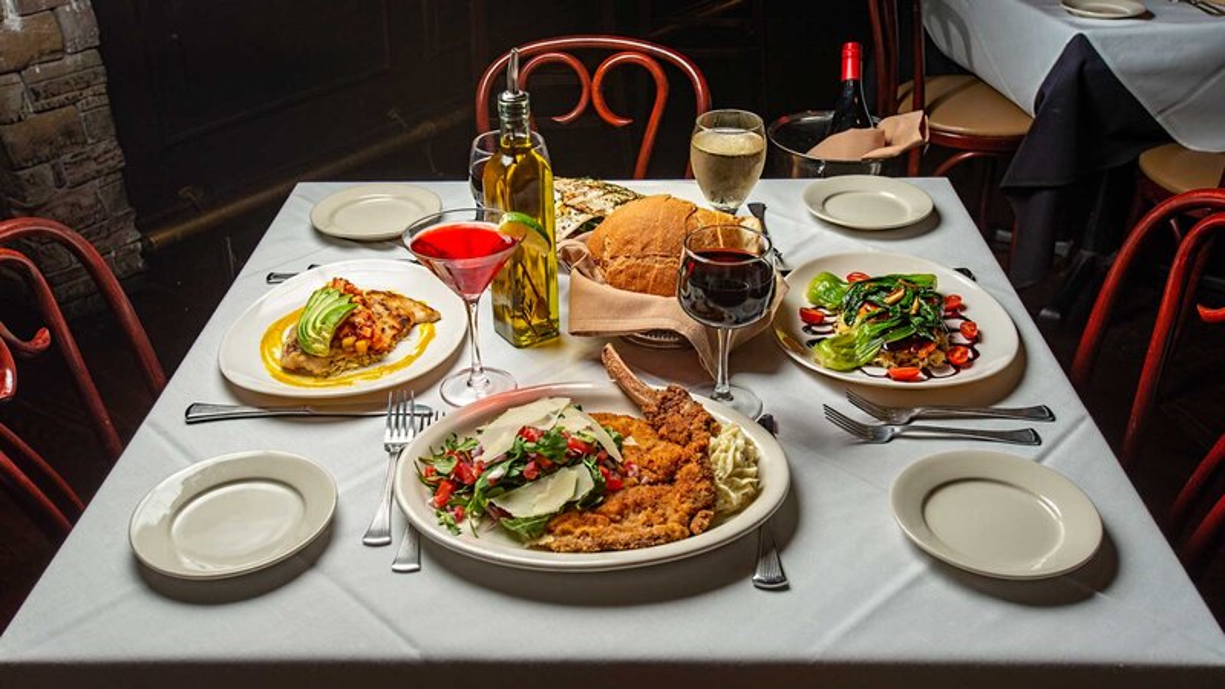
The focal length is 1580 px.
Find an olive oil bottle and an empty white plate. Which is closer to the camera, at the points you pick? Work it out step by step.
Olive oil bottle: pixel (529, 216), depth ≈ 148.1 cm
Empty white plate: pixel (996, 515), depth ≈ 127.4 cm
Compare the depths: 127.4 < 148.1
Closer to the camera: empty white plate
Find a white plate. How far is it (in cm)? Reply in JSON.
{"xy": [579, 561], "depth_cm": 120.2}
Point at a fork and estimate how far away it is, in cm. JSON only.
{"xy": [927, 429], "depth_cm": 138.7}
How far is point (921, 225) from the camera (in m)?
1.768
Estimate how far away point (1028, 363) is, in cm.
148.5
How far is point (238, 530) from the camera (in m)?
1.262
